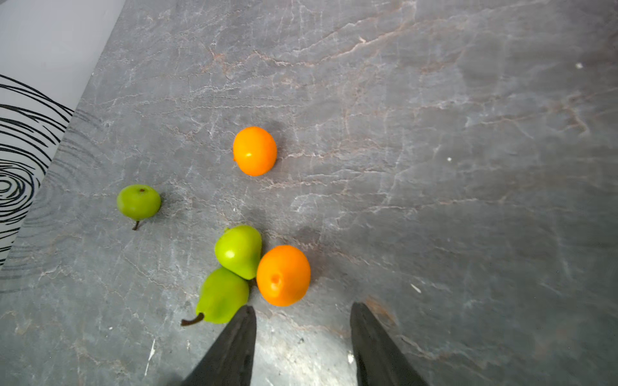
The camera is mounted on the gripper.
Tell me the distance from the viewpoint to the pear.
0.139 m
You're trying to reach the pear. Move left or right?
Left
